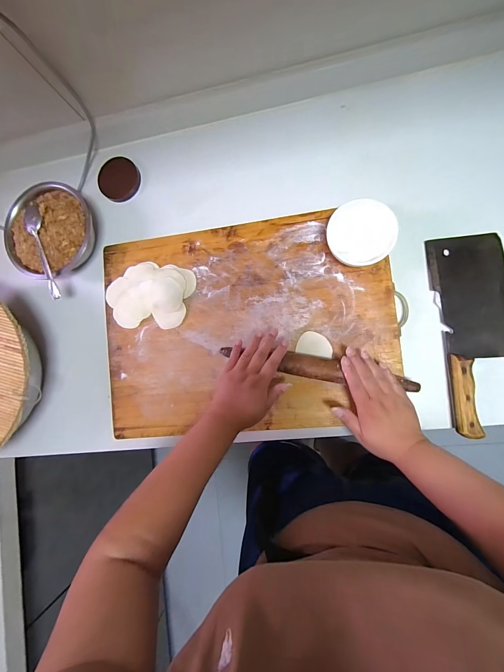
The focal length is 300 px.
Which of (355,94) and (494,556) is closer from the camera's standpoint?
(494,556)

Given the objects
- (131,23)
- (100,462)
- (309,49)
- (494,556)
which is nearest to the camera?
(494,556)

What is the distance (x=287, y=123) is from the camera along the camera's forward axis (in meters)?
0.591

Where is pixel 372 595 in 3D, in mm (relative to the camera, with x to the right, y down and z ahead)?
(84, 183, 212)

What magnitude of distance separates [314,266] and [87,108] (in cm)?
46.8

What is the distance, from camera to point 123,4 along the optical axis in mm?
476

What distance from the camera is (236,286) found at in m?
0.516

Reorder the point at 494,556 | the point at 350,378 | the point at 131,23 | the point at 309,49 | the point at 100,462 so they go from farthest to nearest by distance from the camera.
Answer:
the point at 100,462
the point at 309,49
the point at 131,23
the point at 350,378
the point at 494,556

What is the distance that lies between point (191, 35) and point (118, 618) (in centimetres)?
80.8

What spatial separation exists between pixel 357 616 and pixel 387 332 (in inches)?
14.29

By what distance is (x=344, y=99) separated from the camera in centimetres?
55.6

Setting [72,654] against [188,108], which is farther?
[188,108]

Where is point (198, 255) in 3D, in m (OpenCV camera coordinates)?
(-0.095, -0.141, 0.532)

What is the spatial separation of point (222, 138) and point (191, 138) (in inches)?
2.37

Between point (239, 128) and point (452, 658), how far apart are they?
29.12 inches

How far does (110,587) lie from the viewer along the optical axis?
0.283m

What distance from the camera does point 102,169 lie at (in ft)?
1.885

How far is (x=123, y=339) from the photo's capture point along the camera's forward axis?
54.4 cm

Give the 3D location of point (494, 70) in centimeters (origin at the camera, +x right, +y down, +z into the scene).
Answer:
(38.8, -42.4, 48.2)

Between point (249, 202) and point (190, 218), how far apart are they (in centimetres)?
13.1

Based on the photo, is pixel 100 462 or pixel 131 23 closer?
pixel 131 23

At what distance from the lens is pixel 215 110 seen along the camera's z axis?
575 mm

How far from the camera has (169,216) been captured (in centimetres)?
61.8
